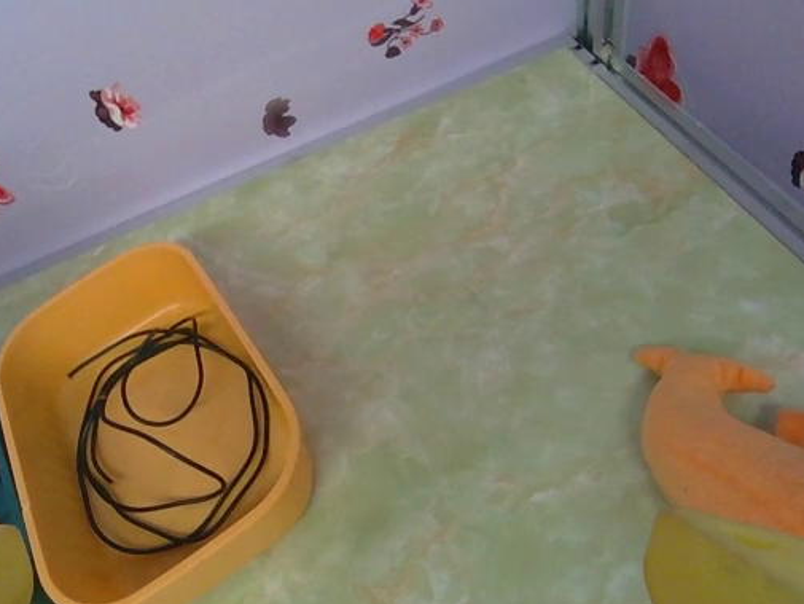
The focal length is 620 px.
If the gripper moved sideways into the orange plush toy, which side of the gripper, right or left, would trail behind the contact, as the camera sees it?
Left.
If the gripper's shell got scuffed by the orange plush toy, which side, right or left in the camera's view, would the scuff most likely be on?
Right.
